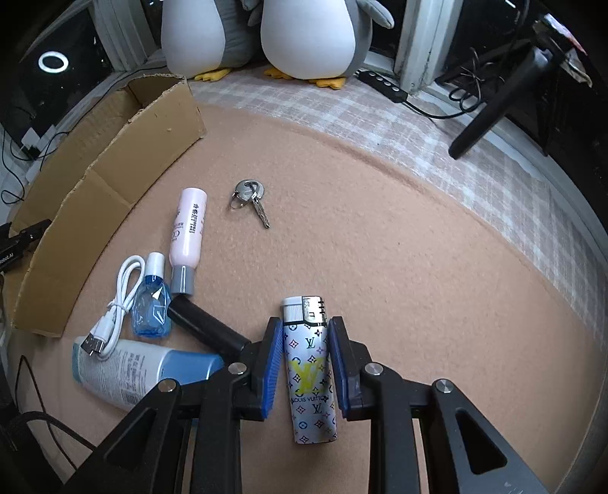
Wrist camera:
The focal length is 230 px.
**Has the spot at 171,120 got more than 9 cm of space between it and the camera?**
Yes

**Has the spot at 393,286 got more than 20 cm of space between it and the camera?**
No

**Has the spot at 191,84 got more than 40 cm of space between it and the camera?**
No

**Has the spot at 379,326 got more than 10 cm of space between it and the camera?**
Yes

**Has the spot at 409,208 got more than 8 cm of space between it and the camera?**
Yes

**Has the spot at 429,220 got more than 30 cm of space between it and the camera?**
No

